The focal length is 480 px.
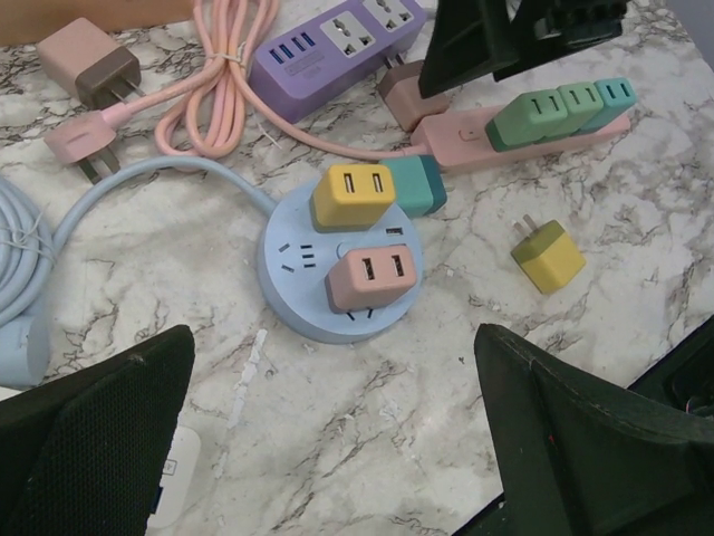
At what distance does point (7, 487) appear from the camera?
2.69 inches

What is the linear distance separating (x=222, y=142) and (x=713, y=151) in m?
0.537

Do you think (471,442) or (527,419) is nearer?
(527,419)

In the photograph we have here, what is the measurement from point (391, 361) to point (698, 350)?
303 mm

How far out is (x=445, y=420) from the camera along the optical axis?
33.2cm

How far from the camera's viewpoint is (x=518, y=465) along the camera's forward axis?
11.2cm

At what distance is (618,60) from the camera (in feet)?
1.739

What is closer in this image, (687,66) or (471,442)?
(471,442)

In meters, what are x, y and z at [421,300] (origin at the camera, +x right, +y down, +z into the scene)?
(0.047, 0.024, 0.355)

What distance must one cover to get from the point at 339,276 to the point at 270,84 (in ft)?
0.517

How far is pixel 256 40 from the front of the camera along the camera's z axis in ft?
1.163

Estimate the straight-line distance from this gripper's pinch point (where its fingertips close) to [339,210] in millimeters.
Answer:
144

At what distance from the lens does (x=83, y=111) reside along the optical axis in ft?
1.028

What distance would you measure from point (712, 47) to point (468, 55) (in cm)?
54.2

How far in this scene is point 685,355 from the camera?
1.407 feet

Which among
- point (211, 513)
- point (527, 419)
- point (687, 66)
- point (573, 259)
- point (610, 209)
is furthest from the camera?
point (687, 66)

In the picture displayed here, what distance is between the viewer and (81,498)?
0.286 ft

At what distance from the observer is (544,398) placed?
0.318ft

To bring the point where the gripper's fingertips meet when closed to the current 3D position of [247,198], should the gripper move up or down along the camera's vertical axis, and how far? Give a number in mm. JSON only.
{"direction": "up", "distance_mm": 68}

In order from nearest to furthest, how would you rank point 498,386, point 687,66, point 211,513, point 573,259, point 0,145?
point 498,386 → point 211,513 → point 0,145 → point 573,259 → point 687,66

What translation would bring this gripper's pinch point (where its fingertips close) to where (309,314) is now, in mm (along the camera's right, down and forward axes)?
(-22, 8, 143)

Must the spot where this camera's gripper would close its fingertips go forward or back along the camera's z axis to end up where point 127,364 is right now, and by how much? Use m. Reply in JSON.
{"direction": "back", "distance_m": 0.043}

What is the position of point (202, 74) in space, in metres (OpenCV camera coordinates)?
(-0.100, -0.125, 0.313)

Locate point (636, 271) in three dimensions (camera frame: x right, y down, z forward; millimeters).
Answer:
(256, 4, 439)

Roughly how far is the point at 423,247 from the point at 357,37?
0.553ft

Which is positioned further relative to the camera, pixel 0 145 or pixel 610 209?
pixel 610 209

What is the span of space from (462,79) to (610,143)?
10.68 inches
